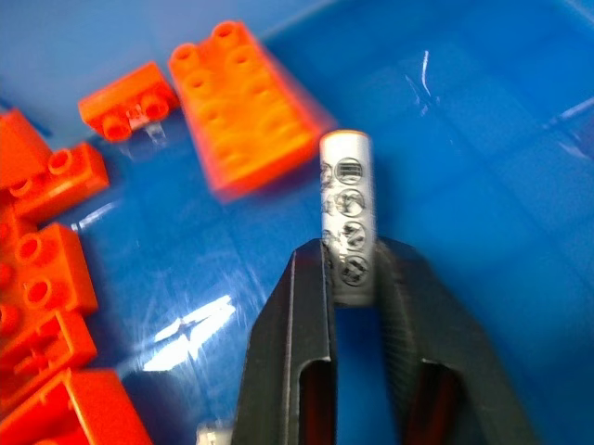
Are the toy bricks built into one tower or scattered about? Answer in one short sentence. The bricks are scattered about.
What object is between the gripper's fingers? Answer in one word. Battery
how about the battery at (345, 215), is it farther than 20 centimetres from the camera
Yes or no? no
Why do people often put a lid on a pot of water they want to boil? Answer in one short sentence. A lid keeps heat in, so the water boils sooner.
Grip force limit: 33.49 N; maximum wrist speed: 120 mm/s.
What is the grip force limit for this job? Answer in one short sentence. The grip force limit is 33.49 N.
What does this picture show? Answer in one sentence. Dark gripper fingers are around a small white battery with printed symbols, above a blue surface with orange toy bricks on it.
